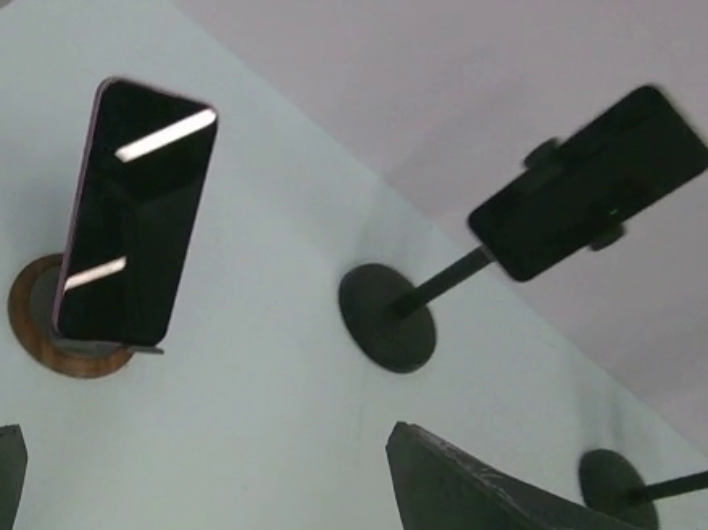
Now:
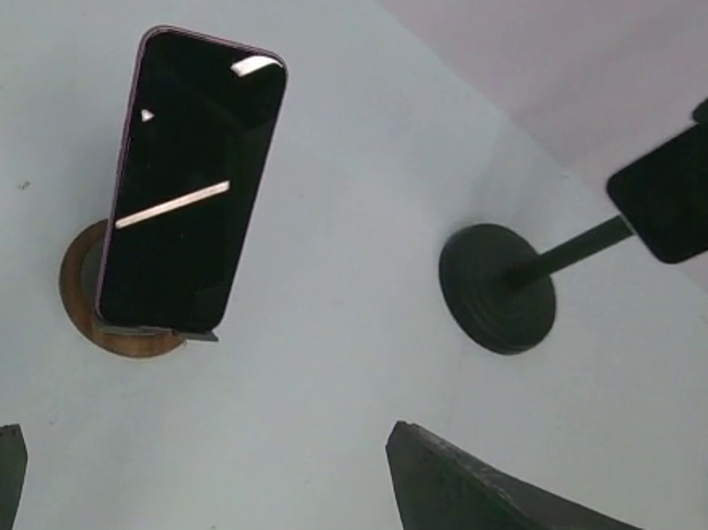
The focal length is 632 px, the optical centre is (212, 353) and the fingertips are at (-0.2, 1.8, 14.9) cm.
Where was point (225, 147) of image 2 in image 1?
[167, 184]
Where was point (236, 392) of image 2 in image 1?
[177, 406]
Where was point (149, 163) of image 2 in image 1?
[102, 194]
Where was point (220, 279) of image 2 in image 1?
[163, 299]
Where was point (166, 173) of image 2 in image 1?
[118, 204]
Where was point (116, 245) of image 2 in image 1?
[74, 267]
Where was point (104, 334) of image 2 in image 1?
[54, 354]
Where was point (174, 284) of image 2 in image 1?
[125, 302]
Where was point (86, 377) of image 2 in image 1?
[38, 396]
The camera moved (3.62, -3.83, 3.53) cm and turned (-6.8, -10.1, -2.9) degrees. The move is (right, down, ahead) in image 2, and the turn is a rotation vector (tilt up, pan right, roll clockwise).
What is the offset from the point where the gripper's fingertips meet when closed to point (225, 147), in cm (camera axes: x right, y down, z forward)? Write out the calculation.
Match in image 1: (167, 184)
Lens distortion: small
With the camera's turn undone = (167, 184) rotated by (6.8, 10.1, 2.9) degrees = (290, 100)
Shift in x = 290 - 225 = 65 px
Pixels from centre = 290 - 212 = 78 px
Depth = (focal length * move right - pixels from centre * move ahead) / shift = (632 * 3.62 - 78 * 3.53) / 65 = (2287.84 - 275.34) / 65 = 2012.5 / 65 = 31.0 cm
Right of the camera = (x - centre x) * depth / focal length = (225 - 212) * 31.0 / 632 = 0.6 cm
Down from the camera = (y - centre y) * depth / focal length = (147 - 353) * 31.0 / 632 = -10.1 cm
Offset = (right, down, depth) - fingertips = (0.6, -10.1, 31.0) - (-0.2, 1.8, 14.9) = (0.8, -11.9, 16.1) cm
Would closing now pinch that exact spot? no
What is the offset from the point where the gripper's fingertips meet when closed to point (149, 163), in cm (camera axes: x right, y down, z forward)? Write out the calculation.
Match in image 1: (102, 194)
Lens distortion: small
With the camera's turn undone = (102, 194) rotated by (6.8, 10.1, 2.9) degrees = (223, 111)
Shift in x = 223 - 149 = 74 px
Pixels from centre = 223 - 212 = 11 px
Depth = (focal length * move right - pixels from centre * move ahead) / shift = (632 * 3.62 - 11 * 3.53) / 74 = (2287.84 - 38.83) / 74 = 2249.01 / 74 = 30.4 cm
Right of the camera = (x - centre x) * depth / focal length = (149 - 212) * 30.4 / 632 = -3.0 cm
Down from the camera = (y - centre y) * depth / focal length = (163 - 353) * 30.4 / 632 = -9.1 cm
Offset = (right, down, depth) - fingertips = (-3.0, -9.1, 30.4) - (-0.2, 1.8, 14.9) = (-2.8, -10.9, 15.5) cm
Would closing now pinch that exact spot? no
